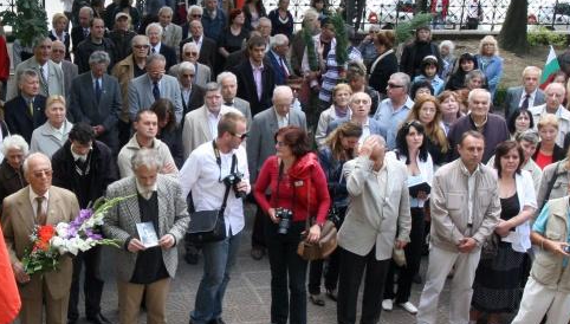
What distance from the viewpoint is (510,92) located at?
10.5 m

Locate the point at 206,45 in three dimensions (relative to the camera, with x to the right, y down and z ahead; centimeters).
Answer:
(-113, -166, 1266)

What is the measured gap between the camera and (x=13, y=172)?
6658 millimetres

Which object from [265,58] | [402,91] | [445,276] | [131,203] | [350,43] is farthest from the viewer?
[350,43]

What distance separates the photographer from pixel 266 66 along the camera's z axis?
35.2 ft

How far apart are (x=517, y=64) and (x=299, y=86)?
1023cm

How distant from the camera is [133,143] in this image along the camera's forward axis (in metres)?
7.26

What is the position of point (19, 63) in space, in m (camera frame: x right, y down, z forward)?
(-3.24, -1.21, 10.62)

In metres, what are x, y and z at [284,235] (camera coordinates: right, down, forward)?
(-0.01, 0.58, 6.97)

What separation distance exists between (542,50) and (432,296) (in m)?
15.3

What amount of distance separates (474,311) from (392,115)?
88.7 inches

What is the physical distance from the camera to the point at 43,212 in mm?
6078

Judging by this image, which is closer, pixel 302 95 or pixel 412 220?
pixel 412 220

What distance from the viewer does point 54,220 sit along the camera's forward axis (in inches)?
240

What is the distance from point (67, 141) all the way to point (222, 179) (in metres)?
1.36

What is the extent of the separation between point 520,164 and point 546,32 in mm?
15246

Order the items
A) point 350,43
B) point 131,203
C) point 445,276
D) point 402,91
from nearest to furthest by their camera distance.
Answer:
point 131,203
point 445,276
point 402,91
point 350,43

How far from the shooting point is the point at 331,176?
26.2 feet

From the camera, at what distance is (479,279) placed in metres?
7.86

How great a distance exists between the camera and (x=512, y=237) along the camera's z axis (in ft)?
25.3

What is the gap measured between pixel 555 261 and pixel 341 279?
5.52ft

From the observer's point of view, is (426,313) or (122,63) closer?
(426,313)

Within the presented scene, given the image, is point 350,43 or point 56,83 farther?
point 350,43
